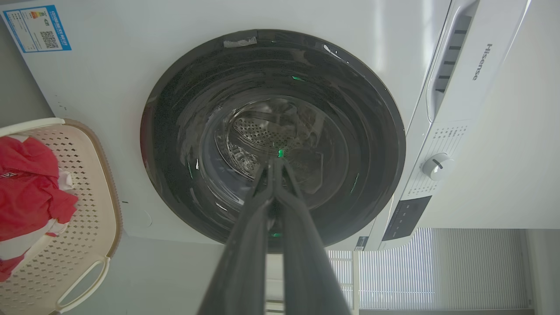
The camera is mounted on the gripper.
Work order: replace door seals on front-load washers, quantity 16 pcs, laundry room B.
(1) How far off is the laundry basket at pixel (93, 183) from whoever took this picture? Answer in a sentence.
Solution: That's 45.1 centimeters.
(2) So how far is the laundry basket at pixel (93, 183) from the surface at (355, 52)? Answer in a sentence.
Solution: That's roughly 57.8 centimeters.
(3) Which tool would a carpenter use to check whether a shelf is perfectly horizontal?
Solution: A spirit level
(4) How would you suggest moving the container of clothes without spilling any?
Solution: Lift it by its handles and keep it level so the clothes stay inside.
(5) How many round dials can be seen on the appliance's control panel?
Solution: Just one
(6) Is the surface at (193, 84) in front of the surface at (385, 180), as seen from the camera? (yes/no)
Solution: yes
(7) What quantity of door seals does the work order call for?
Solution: 16 pcs
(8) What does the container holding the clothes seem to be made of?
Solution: Perforated plastic
